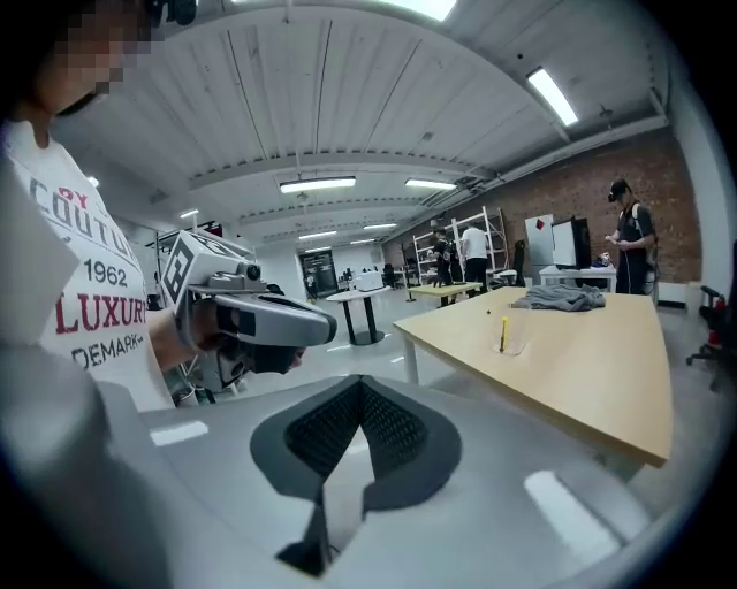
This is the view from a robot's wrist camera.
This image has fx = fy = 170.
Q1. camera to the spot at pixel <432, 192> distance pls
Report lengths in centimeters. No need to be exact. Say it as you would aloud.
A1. Four hundred thirty-seven centimetres

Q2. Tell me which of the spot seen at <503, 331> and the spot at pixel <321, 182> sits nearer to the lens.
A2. The spot seen at <503, 331>

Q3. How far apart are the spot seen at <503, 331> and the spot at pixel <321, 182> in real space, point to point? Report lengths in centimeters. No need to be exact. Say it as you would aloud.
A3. Two hundred ninety-four centimetres

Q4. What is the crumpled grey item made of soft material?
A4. A piece of fabric or clothing.

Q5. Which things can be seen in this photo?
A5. A gripper, a person in a white printed shirt, a handheld device with a black-and-white marker, tables, grey fabric, a small yellow object, ceiling lights, a brick wall and several people are in view.

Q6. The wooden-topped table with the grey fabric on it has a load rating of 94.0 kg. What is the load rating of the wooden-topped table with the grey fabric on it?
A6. 94.0 kg

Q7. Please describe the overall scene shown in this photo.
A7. The photo shows a wide, fisheye view of a spacious indoor workspace with a white ceiling, fluorescent lights and a brick wall. A person in a white printed shirt holds a gripper device on the left, while a wooden-topped table with a few items stands on the right. Several other people are standing in the background near tables and equipment.

